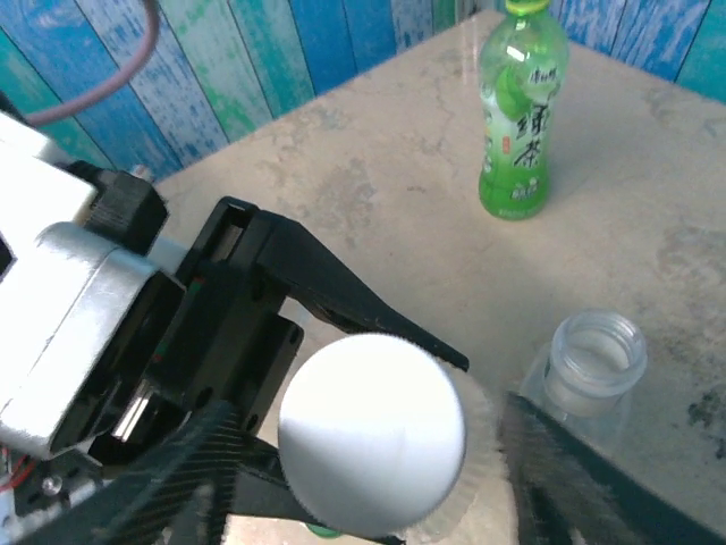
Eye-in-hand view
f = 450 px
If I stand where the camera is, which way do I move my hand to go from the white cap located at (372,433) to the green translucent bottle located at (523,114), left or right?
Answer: right
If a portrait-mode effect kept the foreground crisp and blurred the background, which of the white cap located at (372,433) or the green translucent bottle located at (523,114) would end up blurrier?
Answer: the green translucent bottle
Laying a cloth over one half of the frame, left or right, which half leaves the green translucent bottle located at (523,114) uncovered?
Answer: left
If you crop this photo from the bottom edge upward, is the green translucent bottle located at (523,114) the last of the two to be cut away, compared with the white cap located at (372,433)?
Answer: yes
